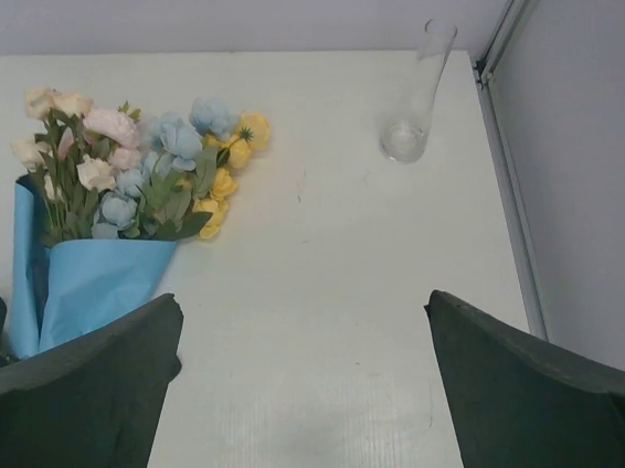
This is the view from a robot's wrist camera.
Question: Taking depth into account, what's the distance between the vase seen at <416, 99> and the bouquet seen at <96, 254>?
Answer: Approximately 454 mm.

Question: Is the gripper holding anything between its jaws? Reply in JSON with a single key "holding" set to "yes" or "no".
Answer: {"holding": "no"}

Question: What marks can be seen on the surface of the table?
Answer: It has a few faint scratches and small dark specks.

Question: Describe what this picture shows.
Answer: Two dark gripper fingers reach over a white table that has a bouquet of pink, cream, blue and yellow flowers in blue wrapping on the left and a tall, clear, empty vase at the upper right.

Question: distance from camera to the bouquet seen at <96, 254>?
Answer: It's 497 mm away.

